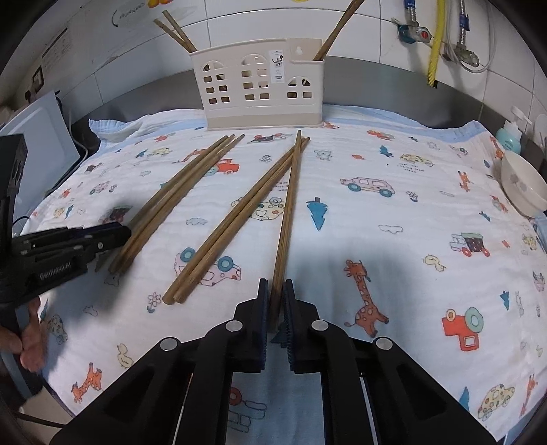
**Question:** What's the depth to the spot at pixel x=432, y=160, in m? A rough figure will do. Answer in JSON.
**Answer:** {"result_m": 0.22}

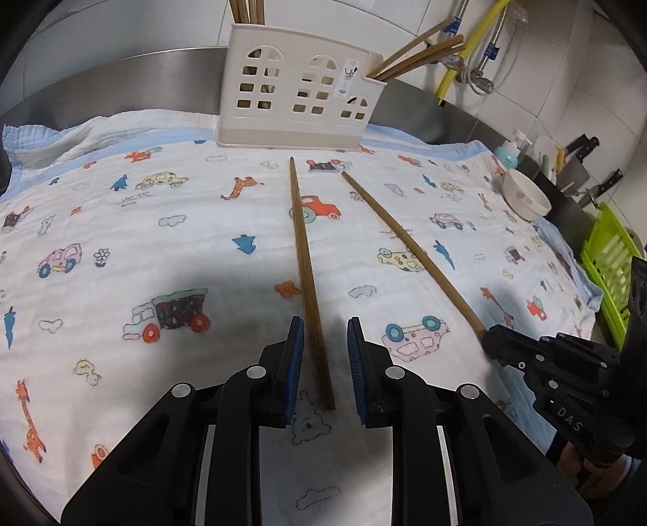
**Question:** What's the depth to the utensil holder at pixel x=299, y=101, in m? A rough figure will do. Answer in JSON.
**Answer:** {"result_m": 0.23}

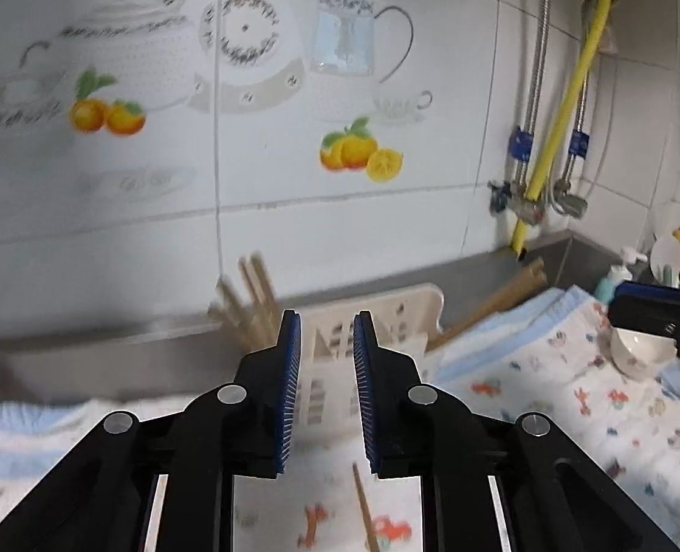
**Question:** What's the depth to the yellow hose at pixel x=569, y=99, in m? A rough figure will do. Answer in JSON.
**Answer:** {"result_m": 0.40}

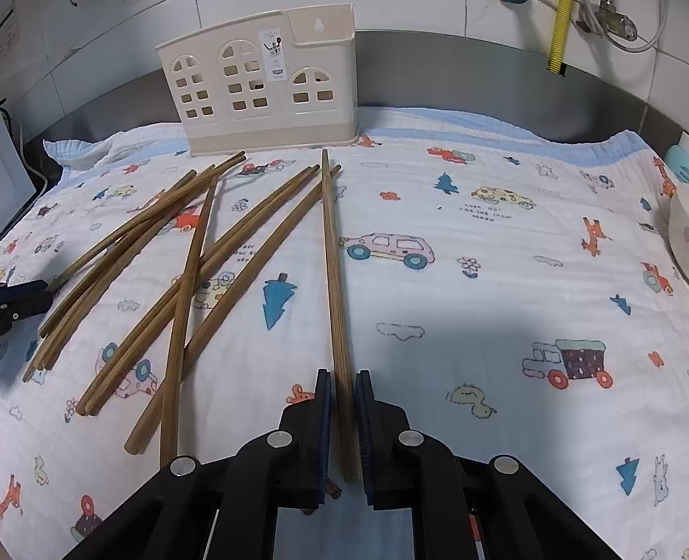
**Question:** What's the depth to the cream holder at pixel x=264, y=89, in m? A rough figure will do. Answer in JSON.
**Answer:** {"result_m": 0.24}

